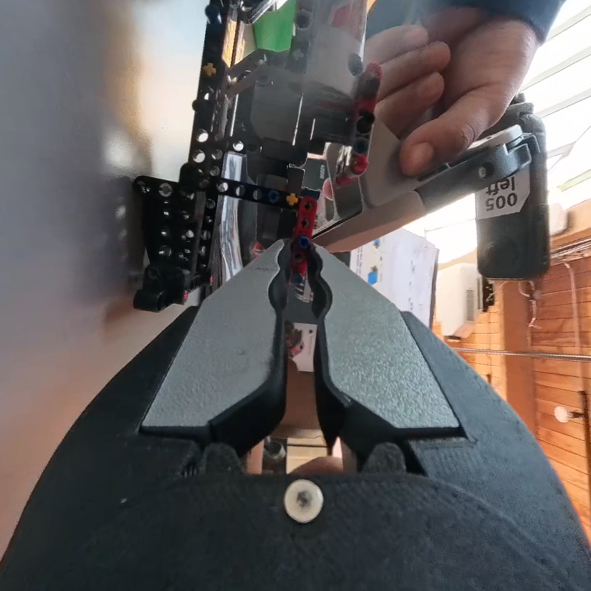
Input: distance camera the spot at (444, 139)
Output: 16.0 cm
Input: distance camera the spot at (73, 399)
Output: 9.8 cm
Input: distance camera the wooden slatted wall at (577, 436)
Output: 277.6 cm
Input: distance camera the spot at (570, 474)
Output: 284.3 cm
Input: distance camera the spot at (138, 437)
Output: 6.4 cm
